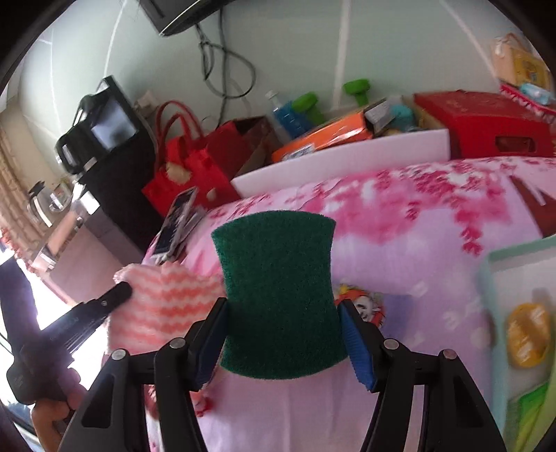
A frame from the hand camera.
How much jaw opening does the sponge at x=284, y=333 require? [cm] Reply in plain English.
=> The estimated width of the sponge at x=284, y=333 is 5.6 cm.
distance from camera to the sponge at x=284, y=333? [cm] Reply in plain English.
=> In camera coordinates, the sponge at x=284, y=333 has a depth of 9.9 cm.
